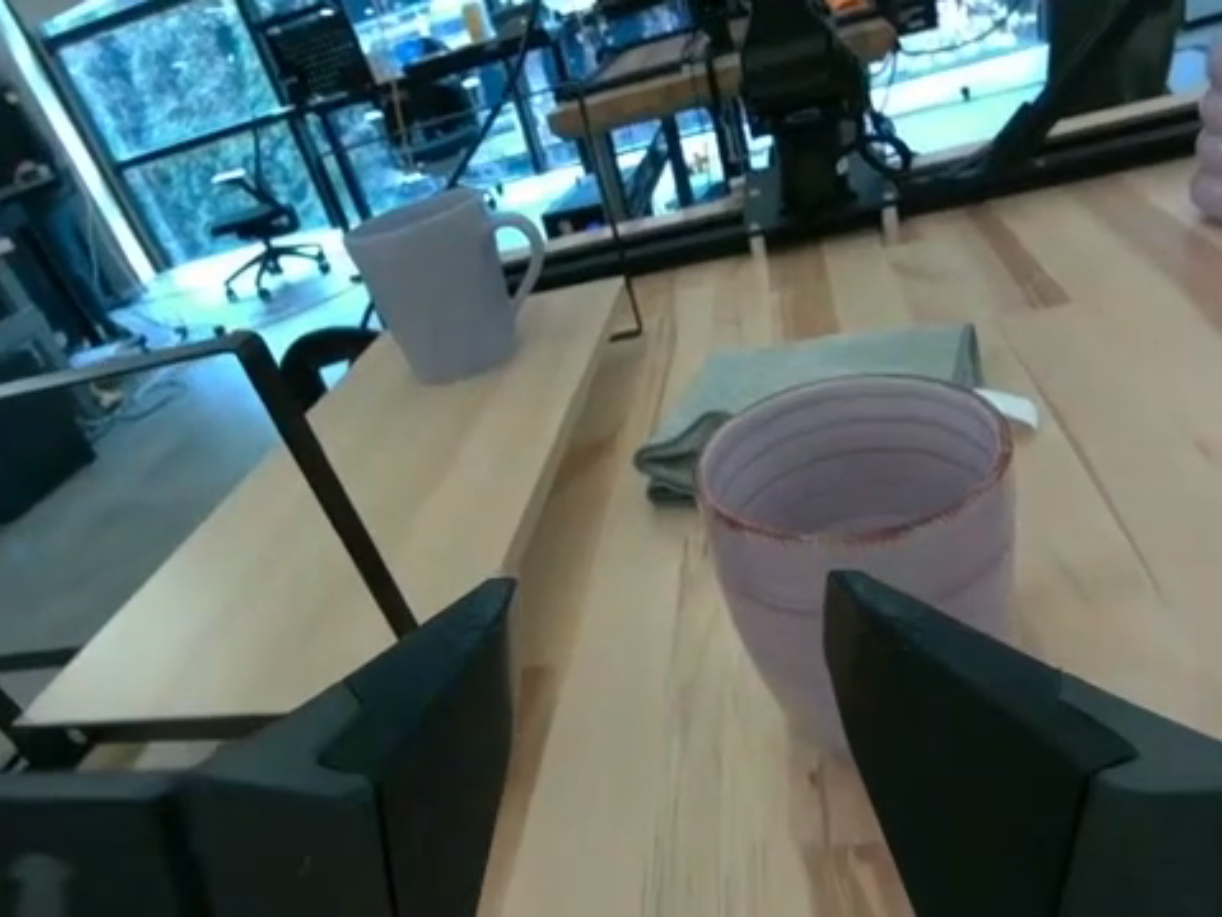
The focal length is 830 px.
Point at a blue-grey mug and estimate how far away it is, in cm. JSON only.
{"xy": [444, 284], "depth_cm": 48.3}
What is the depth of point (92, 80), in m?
4.343
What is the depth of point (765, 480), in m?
0.267
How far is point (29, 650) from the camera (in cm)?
215.6
